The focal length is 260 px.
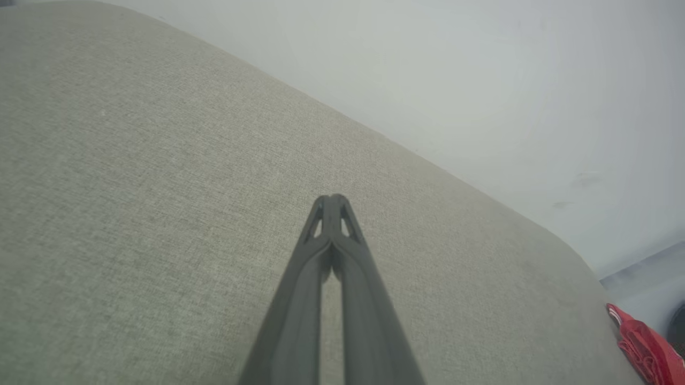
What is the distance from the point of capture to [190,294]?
155 millimetres

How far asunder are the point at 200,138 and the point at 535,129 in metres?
0.719

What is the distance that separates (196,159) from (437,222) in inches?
10.94

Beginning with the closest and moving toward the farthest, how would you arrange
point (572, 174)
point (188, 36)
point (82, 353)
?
point (82, 353) → point (188, 36) → point (572, 174)

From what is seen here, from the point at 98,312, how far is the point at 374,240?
0.202m

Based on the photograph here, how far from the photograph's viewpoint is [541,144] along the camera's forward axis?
2.123 feet

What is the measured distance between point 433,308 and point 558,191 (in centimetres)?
73.4

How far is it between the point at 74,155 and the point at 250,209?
124 mm

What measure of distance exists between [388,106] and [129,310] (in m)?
0.588

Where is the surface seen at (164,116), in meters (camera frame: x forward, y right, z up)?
(0.235, -0.161, 0.061)

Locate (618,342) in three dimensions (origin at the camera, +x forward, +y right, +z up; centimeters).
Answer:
(37.0, 42.7, -24.6)

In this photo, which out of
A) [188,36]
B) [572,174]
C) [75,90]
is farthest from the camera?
[572,174]

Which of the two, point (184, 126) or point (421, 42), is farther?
point (421, 42)

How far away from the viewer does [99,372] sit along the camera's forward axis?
4.57 inches

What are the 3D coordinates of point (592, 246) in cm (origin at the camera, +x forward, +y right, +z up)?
(85.8, 86.3, -21.9)

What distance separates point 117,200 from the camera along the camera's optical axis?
16.7cm

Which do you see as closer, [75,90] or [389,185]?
[75,90]

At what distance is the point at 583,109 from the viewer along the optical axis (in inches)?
23.07

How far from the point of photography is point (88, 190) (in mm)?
163

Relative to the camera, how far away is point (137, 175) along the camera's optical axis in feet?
0.609

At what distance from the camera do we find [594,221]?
0.790m

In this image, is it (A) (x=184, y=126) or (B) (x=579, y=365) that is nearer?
(A) (x=184, y=126)

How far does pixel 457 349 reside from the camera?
8.73 inches
